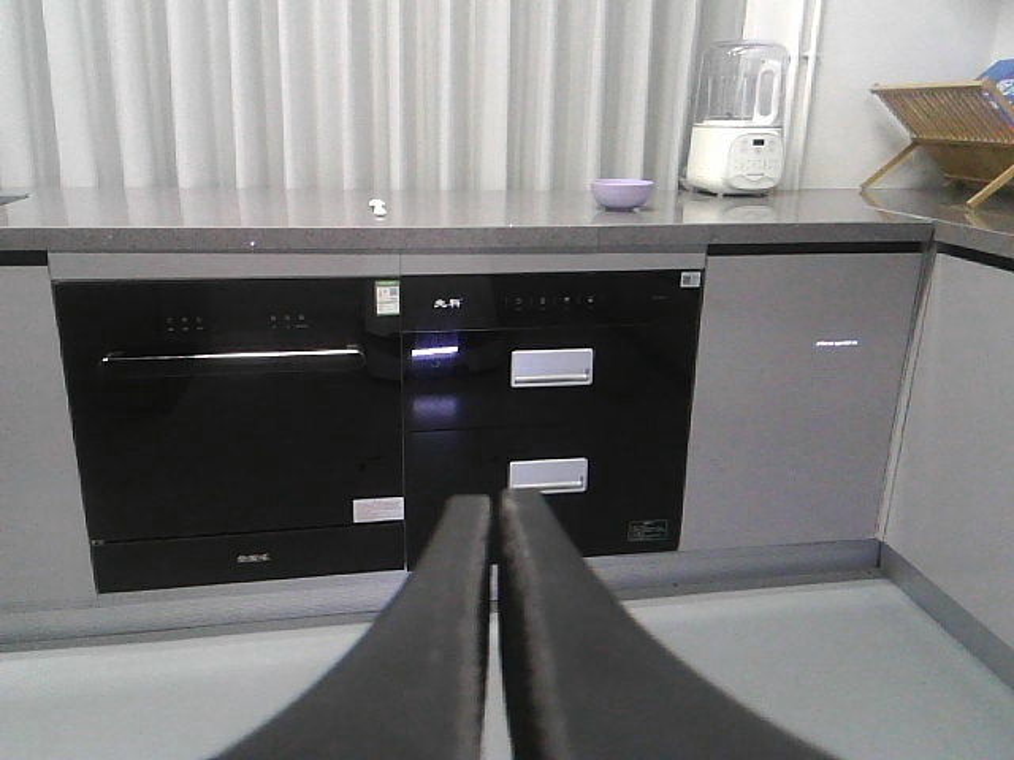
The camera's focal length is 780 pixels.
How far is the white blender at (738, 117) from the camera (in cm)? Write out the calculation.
Actual size ≈ 21.8 cm
Edge pixels: (694, 111), (781, 123)
Size in the image = √((781 - 694)² + (123 - 111)²) = 88 px
Depth = focal length · actual size / size in the image = 780 · 21.8 / 88 = 193.2 cm
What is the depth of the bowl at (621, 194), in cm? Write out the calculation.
Actual size ≈ 11.5 cm
Edge pixels: (593, 194), (650, 194)
Size in the image = 650 - 593 = 57 px
Depth = focal length · actual size / size in the image = 780 · 11.5 / 57 = 157.4 cm
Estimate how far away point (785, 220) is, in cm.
153.1
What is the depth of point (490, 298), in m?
1.449
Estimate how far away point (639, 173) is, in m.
2.055
